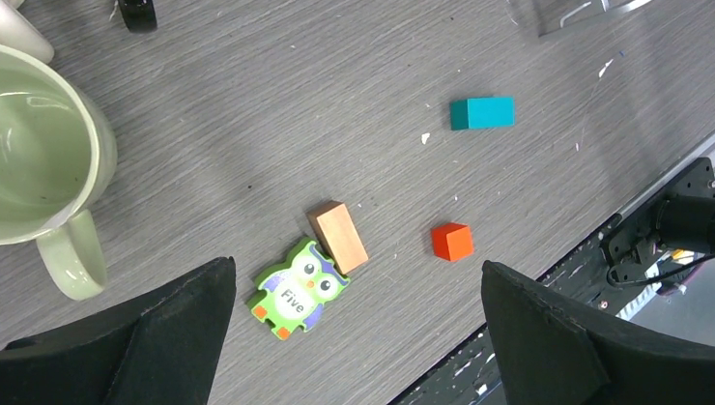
(1) From this vantage point, how far off is pixel (x=107, y=154)?
Solution: 22 centimetres
(2) Camera distance of the light green mug at (x=13, y=165)?
Solution: 25 centimetres
(3) how far apart the light green mug at (x=13, y=165) and pixel (x=250, y=20)
Solution: 18 centimetres
